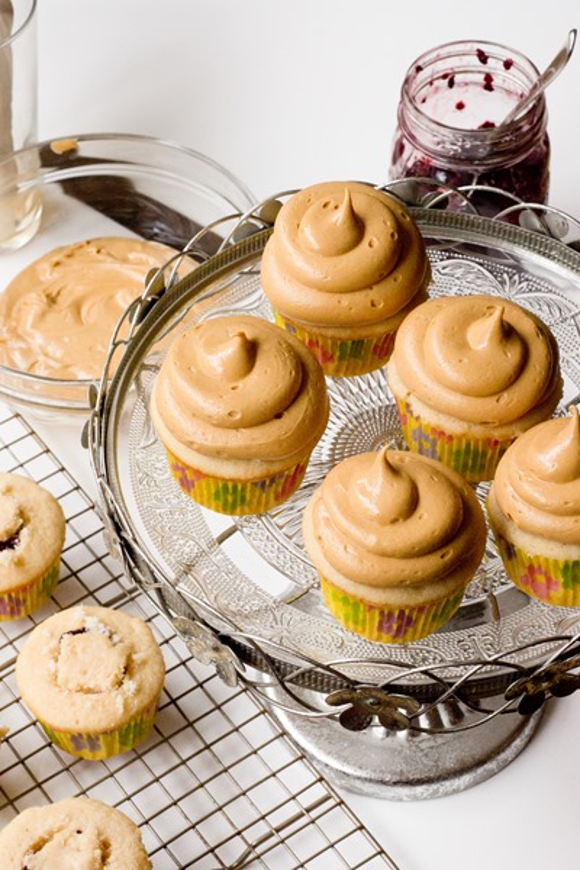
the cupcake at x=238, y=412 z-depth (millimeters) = 902
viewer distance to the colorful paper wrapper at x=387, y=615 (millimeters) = 902
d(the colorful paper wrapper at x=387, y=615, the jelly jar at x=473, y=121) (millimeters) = 320
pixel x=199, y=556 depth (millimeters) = 946
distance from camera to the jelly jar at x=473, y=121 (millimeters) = 1119
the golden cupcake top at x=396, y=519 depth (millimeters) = 874
